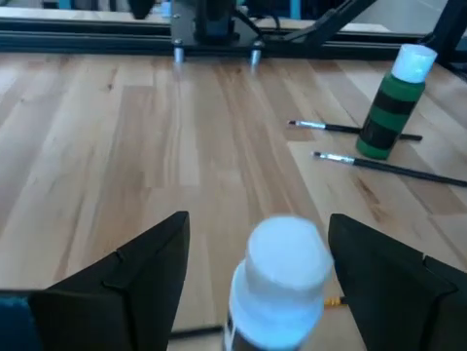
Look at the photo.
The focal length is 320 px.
Using the small white-capped paint bottle located at (283, 271) as the origin, is the green bottle located at (402, 87) up or down along the image's vertical axis?
up
Quick one: the green bottle located at (402, 87) wider than 6 cm?
no
In camera depth, does carrying the small white-capped paint bottle located at (283, 271) to the green bottle located at (402, 87) take it farther from the lens or closer to the lens?
farther
Holding the camera still, in which sideways direction must the green bottle located at (402, 87) be moved to be centred in the image?
left
Pick the green bottle located at (402, 87) as your reference: is the small white-capped paint bottle located at (283, 271) to the left or to the right in the frame?
left
